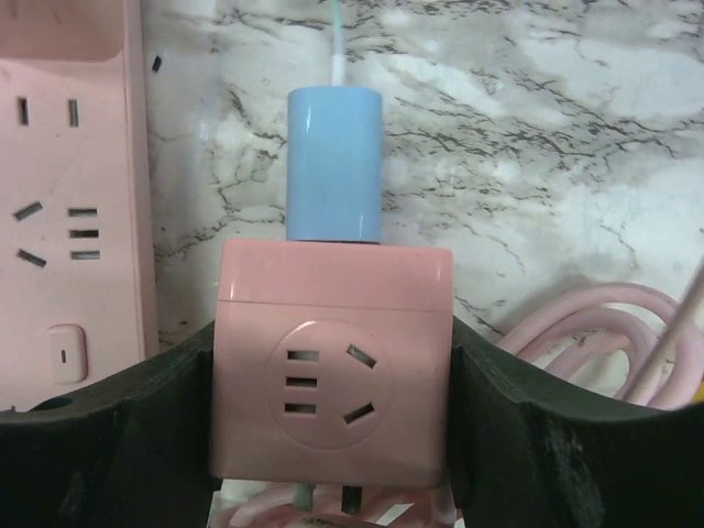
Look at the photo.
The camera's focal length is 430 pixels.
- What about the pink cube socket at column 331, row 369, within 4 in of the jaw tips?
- yes
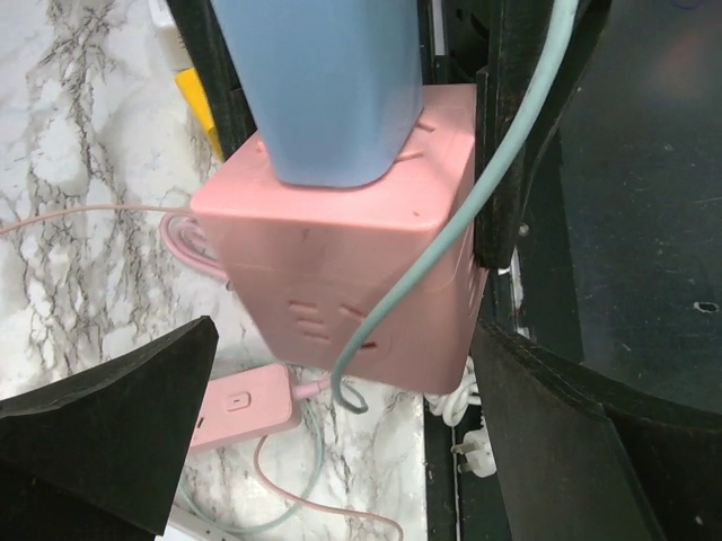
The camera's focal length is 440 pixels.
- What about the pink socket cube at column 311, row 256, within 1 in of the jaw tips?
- no
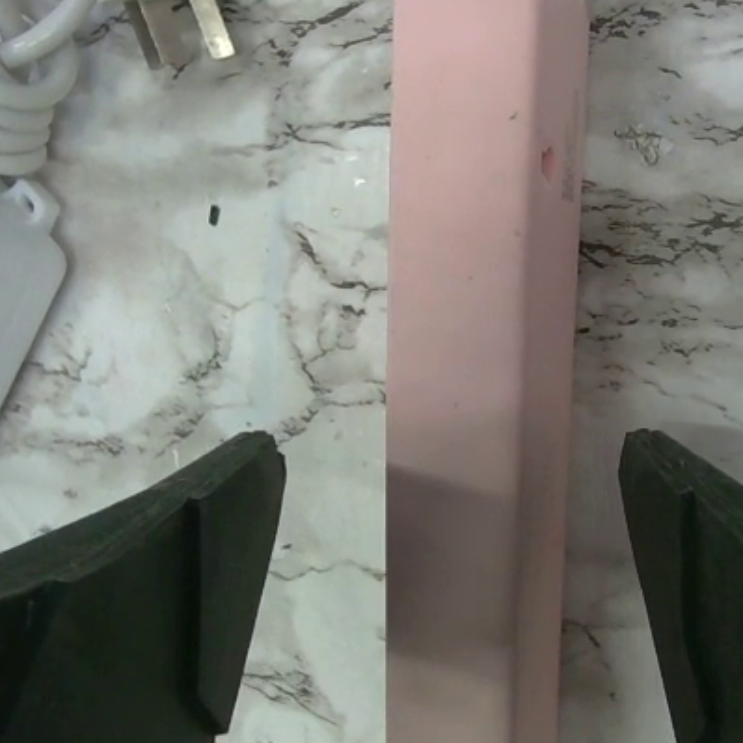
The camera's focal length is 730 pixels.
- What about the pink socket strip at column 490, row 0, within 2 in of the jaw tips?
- no
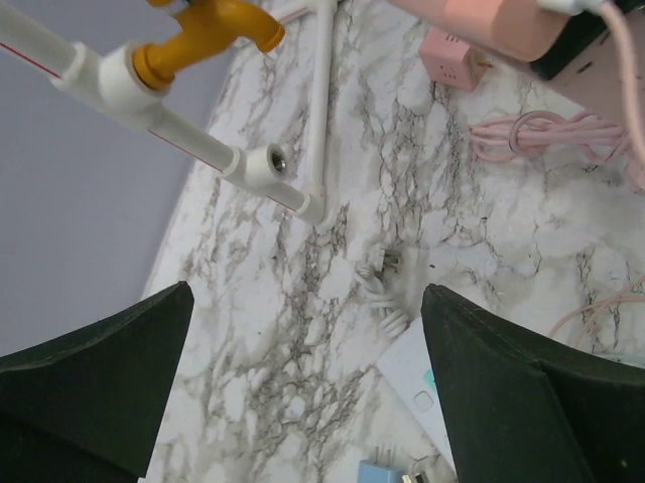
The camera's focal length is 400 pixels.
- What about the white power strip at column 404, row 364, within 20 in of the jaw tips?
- yes
